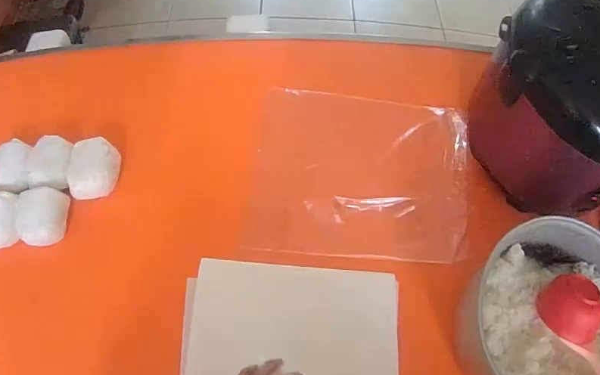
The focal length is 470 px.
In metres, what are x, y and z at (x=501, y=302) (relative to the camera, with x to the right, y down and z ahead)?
(0.241, 0.133, 0.505)

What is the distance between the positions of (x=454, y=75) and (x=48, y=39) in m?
0.721

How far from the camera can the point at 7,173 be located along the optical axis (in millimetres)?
575

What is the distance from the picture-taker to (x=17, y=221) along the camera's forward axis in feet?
1.795

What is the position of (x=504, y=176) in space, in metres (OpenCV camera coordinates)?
(0.274, -0.020, 0.583)

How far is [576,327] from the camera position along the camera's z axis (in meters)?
0.461

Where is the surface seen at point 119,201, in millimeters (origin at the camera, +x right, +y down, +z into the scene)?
(-248, 15, 606)

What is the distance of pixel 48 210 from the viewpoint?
0.568 m

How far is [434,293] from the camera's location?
0.570 meters

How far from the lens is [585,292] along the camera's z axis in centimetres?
46.4

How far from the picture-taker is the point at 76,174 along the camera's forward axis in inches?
23.28

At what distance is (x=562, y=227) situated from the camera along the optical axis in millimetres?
502

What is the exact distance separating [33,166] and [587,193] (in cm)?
74.3

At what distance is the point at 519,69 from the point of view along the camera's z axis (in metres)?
0.482
